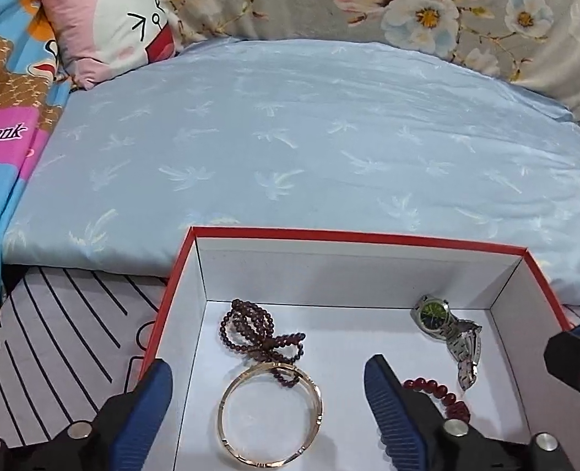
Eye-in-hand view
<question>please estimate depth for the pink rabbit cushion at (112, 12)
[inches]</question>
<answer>20.4 in from the camera.</answer>
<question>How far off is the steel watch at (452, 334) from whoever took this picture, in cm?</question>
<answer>Looks like 20.7 cm.</answer>
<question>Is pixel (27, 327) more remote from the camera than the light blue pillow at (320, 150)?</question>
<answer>No.</answer>
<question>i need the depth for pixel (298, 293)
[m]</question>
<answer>Somewhere near 0.218 m.</answer>
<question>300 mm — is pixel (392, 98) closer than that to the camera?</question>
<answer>No.</answer>
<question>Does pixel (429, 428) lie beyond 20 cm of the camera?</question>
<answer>No.</answer>
